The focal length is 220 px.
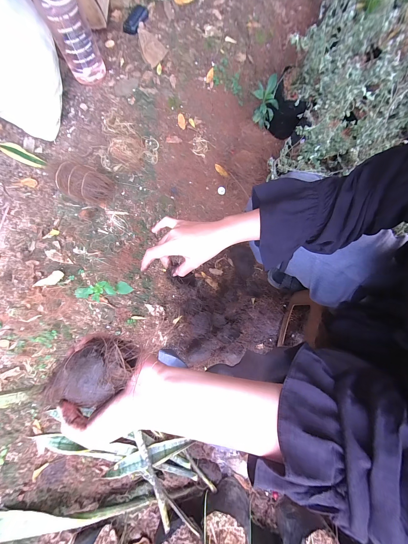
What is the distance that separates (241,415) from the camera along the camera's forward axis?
0.662 feet

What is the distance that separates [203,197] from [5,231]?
592 millimetres

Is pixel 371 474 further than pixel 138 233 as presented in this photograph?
No

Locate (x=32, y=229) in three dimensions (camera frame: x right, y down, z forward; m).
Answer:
(-0.471, -0.116, 0.601)

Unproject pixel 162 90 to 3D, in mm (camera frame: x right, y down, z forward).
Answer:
(-138, -602, 724)

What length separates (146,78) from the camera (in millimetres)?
725

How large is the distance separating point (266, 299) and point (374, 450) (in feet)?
1.85

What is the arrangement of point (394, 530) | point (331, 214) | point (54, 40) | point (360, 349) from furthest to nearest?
point (54, 40), point (360, 349), point (331, 214), point (394, 530)

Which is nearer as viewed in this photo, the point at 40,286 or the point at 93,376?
the point at 93,376

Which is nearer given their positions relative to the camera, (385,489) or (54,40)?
(385,489)

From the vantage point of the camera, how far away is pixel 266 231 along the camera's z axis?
334 mm

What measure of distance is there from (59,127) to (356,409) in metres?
0.97

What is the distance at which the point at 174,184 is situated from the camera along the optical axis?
712 mm

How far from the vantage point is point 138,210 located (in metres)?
0.66

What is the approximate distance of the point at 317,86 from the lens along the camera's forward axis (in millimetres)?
657

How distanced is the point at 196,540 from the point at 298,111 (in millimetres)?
1213

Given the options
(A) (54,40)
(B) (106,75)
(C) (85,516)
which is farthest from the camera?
(B) (106,75)

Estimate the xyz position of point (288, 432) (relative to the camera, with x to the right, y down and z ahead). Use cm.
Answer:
(7.4, 14.2, 19.3)

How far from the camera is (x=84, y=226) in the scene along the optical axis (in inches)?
24.18

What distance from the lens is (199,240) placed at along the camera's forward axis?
328 mm

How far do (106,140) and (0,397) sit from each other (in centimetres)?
69.3

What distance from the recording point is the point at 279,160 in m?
0.66

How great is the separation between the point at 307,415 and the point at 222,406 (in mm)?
83
